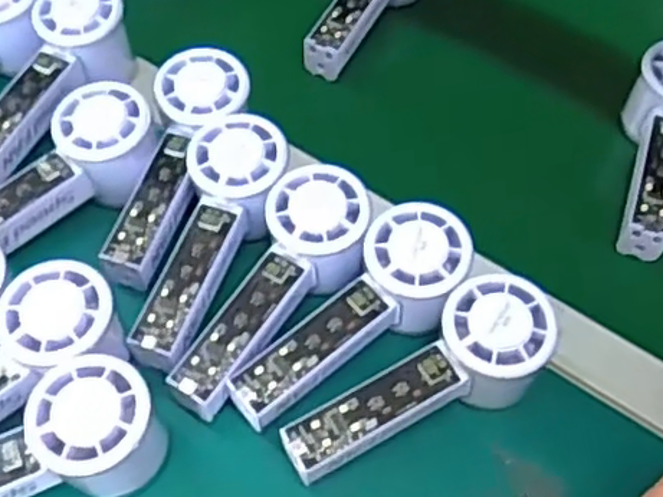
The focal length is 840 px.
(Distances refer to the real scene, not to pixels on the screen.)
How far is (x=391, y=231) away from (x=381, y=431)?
0.108m

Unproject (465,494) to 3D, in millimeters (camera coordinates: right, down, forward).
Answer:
(71, 130, 446)

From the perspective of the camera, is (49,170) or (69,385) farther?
(49,170)

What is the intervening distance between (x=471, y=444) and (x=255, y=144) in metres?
0.206

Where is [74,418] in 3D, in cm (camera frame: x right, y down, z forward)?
(-11.9, 7.9, 39.0)

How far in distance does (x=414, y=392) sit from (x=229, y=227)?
14.1 cm

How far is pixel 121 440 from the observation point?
387mm

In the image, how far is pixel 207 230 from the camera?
1.560ft

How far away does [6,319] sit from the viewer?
1.378ft

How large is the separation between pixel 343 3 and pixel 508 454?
0.341 metres

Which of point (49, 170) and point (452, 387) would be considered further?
point (49, 170)

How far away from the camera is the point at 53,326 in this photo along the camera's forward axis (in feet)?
1.373

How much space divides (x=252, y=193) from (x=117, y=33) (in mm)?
171

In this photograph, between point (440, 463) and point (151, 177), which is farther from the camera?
point (151, 177)

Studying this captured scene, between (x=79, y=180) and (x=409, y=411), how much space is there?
239mm

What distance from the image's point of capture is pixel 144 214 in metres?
0.488

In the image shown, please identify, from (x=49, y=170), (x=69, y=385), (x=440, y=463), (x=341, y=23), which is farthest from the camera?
(x=341, y=23)

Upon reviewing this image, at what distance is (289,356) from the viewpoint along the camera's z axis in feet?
1.448

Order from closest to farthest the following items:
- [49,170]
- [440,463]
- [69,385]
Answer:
[69,385], [440,463], [49,170]

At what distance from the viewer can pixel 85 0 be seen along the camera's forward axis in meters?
0.552

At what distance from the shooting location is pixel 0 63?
0.574m

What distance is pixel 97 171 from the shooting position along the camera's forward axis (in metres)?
0.514

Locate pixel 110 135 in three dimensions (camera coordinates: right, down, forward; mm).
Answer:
(-129, -66, 489)
